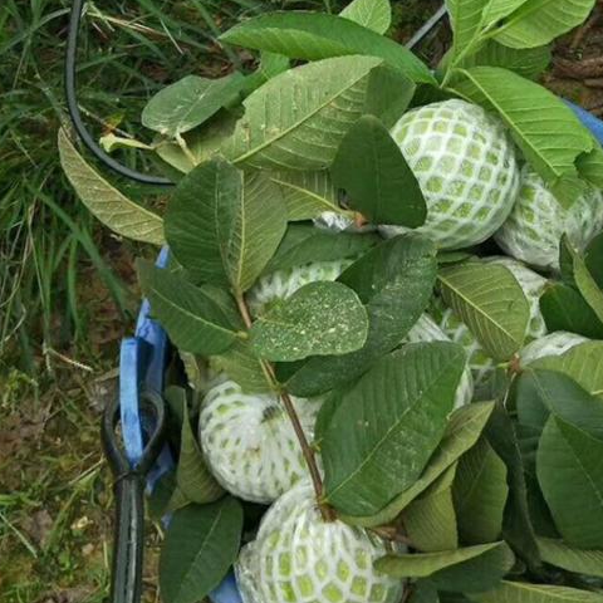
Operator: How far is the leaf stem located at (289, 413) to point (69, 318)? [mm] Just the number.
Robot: 483
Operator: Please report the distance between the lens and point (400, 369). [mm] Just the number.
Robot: 890
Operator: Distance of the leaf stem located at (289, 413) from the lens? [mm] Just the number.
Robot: 916
